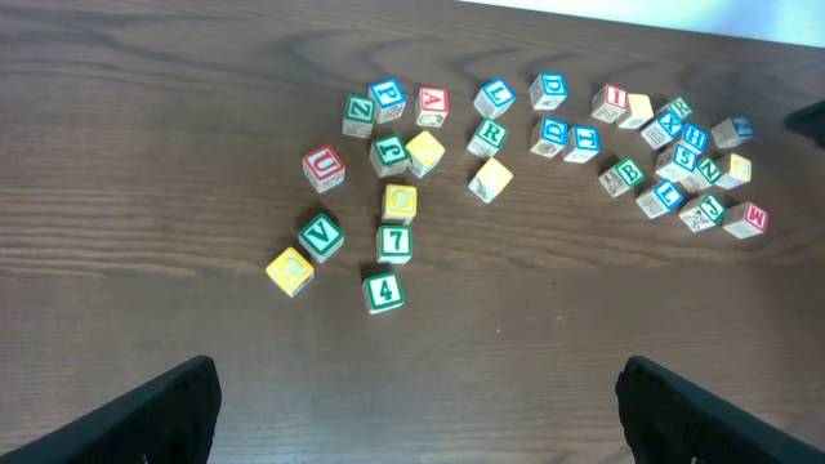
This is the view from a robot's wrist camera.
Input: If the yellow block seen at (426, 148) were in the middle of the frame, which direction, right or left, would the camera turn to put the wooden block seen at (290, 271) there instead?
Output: left
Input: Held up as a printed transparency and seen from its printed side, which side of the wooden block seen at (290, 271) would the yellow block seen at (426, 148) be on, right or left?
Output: right
